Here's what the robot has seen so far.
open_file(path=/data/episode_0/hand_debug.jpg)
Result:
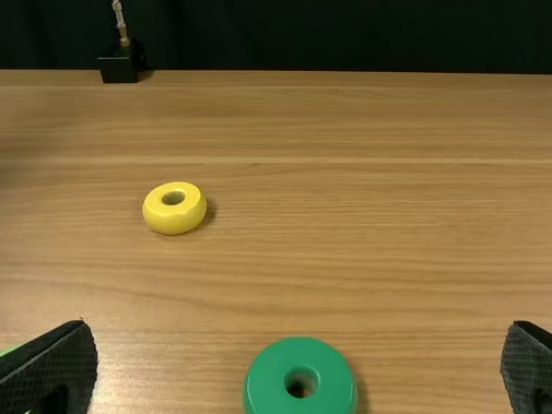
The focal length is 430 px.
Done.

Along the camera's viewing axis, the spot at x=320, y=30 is 25.8 inches out.
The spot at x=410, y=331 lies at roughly 10.3 inches from the camera.
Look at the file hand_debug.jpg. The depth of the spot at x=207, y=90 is 21.5 inches.
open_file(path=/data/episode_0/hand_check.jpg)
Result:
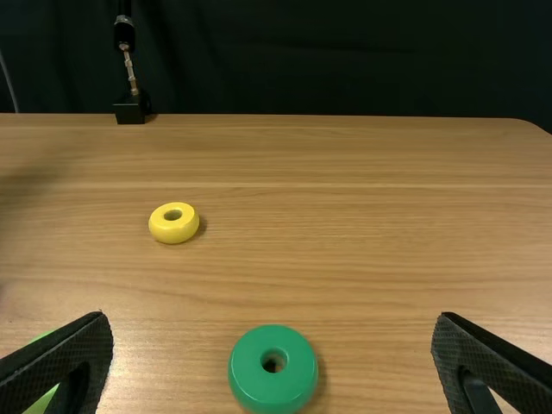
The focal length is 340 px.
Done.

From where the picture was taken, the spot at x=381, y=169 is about 17.7 inches away.
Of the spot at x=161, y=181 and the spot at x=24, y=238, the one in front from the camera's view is the spot at x=24, y=238.
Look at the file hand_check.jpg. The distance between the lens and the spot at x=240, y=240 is 13.1 inches.
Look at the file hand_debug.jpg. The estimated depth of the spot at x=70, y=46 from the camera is 27.9 inches.
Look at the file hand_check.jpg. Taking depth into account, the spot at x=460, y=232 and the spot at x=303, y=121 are 12.6 inches apart.
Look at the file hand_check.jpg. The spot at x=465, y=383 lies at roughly 3.2 inches from the camera.
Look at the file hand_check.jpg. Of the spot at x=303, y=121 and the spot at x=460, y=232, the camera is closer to the spot at x=460, y=232.
